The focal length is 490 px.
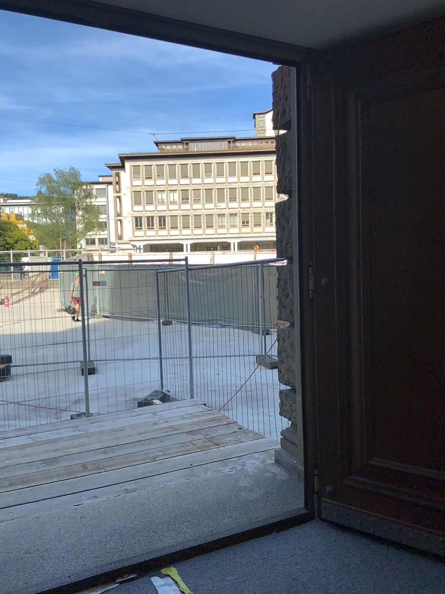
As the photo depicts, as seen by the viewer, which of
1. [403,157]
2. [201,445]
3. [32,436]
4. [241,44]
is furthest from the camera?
[32,436]

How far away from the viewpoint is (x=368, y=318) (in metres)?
2.83

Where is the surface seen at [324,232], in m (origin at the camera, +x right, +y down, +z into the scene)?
(0.62, -0.35, 2.98)

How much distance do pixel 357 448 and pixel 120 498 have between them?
166 centimetres

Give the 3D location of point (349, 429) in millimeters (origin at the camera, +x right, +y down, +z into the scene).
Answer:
(765, 825, 2947)

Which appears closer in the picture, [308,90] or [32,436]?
[308,90]

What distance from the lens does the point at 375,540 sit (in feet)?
9.37

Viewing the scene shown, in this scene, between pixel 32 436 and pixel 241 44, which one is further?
pixel 32 436

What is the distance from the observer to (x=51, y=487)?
3668mm

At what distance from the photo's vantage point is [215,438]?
4621mm

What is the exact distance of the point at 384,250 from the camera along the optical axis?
2.76 m

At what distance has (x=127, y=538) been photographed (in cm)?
287

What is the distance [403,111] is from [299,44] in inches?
31.1

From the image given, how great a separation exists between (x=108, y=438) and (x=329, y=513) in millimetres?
2379

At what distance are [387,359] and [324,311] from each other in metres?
0.47

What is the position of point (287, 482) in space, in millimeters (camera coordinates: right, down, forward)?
(480, 1399, 3607)

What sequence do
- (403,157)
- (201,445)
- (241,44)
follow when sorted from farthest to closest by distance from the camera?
(201,445)
(241,44)
(403,157)

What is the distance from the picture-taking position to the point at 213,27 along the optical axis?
265cm

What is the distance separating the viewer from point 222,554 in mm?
2777

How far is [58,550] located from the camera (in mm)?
2771

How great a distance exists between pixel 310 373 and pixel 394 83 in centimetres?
173

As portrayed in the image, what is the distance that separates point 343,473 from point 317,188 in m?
1.73
